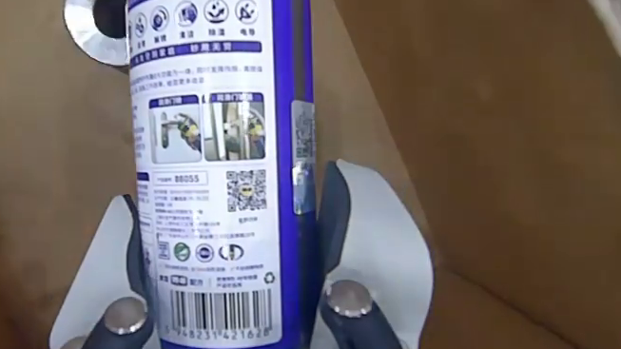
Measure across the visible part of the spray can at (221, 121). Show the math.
Physical span ≈ 4.2 cm
Opposite edges: (132, 125), (314, 117)
Span in pixels = √((314 − 132)² + (125 − 117)²) = 182 px
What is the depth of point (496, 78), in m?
0.123
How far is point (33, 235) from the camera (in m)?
0.232
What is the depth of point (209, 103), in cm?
9.5
